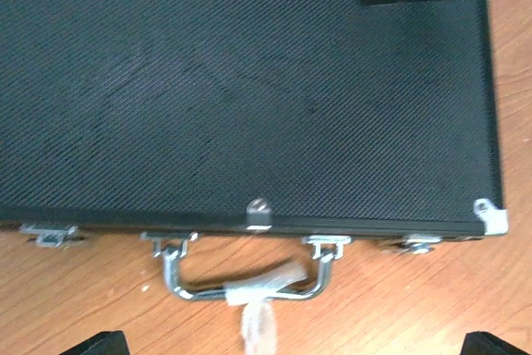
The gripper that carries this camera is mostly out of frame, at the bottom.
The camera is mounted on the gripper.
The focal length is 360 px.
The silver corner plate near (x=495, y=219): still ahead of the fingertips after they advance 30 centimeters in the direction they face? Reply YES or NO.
NO.
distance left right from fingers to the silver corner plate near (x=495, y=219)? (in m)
It comes to 0.118 meters right.
